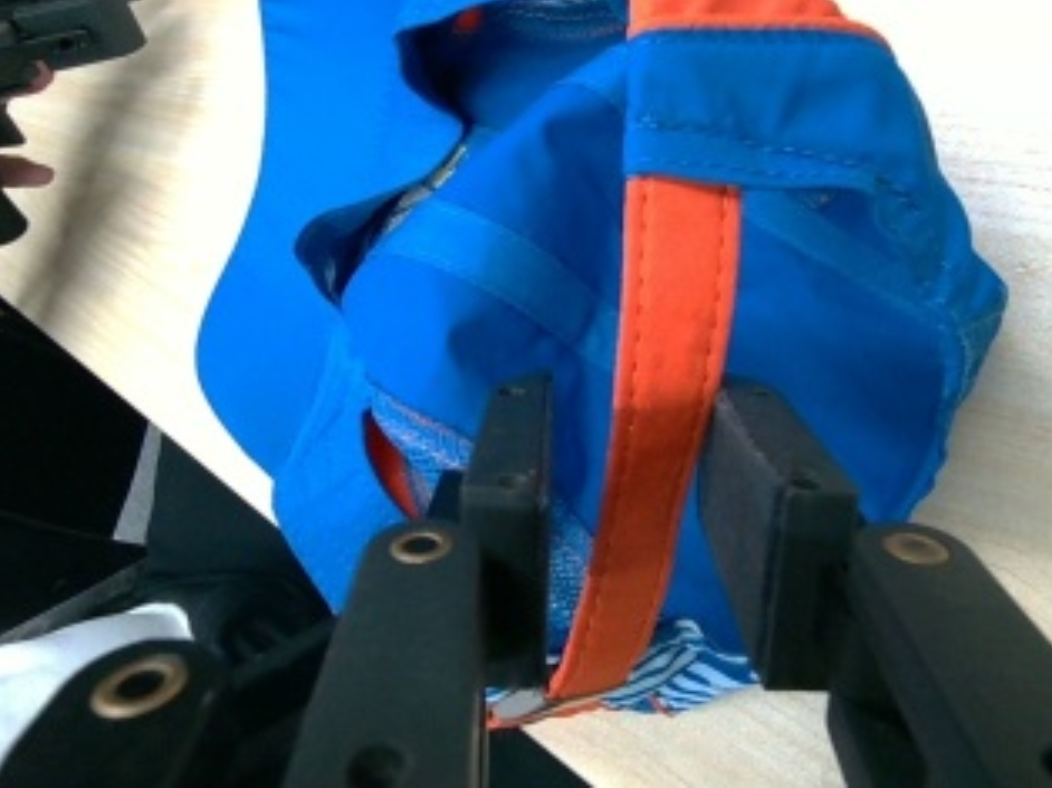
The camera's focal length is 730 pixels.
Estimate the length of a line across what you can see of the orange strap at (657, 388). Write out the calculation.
Actual size ≈ 8.2 cm
Edge pixels: (612, 685), (689, 182)
Size in the image = √((689 − 612)² + (685 − 182)²) = 509 px
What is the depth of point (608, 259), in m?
0.144
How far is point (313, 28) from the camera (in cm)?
24.8
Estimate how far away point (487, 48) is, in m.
0.203
